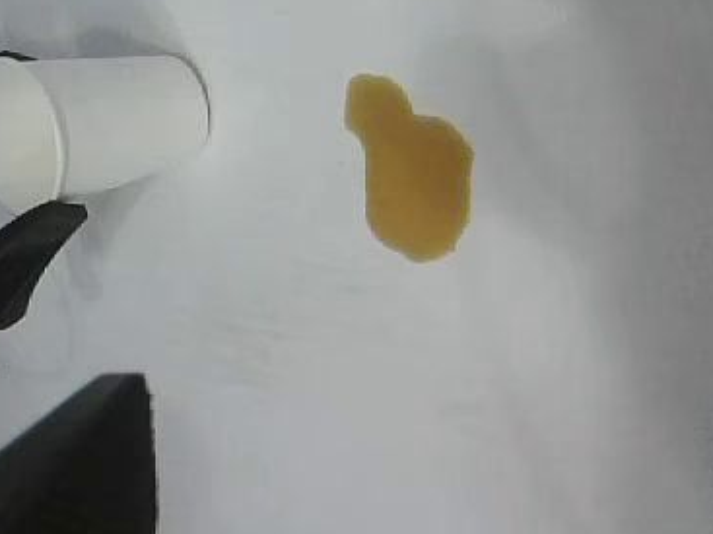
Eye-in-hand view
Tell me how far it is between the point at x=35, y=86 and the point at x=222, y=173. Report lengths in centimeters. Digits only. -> 8.9
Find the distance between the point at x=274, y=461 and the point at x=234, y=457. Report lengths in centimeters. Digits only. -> 2.8
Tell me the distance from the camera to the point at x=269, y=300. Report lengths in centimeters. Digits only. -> 43.7
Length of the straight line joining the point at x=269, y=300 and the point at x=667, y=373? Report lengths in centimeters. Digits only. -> 18.6
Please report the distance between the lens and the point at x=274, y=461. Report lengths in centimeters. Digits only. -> 44.7
